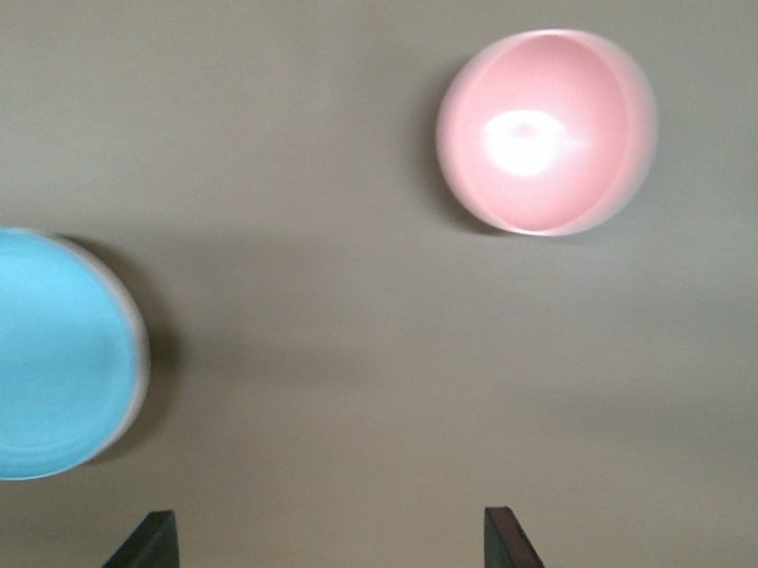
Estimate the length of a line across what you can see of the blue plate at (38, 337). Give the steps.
Real size ≈ 19.7 cm
Endpoints: (39, 235), (39, 476)
Apparent size = 476 - 235 = 241 px
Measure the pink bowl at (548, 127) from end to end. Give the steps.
Real size ≈ 13.8 cm
Endpoints: (546, 30), (546, 234)
Apparent size = 234 - 30 = 204 px
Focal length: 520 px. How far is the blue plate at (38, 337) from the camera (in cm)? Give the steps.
Depth = focal length * real size / apparent size = 520 * 19.7 / 241 = 42.5 cm
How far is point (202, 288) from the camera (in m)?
0.432
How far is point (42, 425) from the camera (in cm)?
43.5
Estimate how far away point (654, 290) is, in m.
0.425
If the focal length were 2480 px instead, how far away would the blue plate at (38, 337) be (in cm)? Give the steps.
Depth = focal length * real size / apparent size = 2480 * 19.7 / 241 = 202.7 cm
